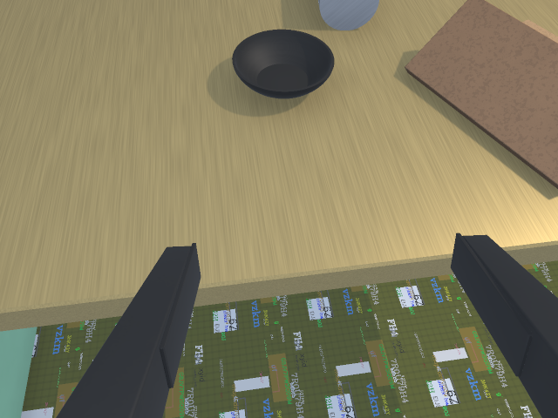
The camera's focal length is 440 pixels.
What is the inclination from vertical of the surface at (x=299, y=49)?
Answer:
About 43°.
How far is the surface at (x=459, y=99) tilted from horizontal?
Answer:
About 39°.
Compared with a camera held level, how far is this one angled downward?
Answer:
About 54°.
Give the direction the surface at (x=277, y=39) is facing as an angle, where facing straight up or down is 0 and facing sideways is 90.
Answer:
About 59°.
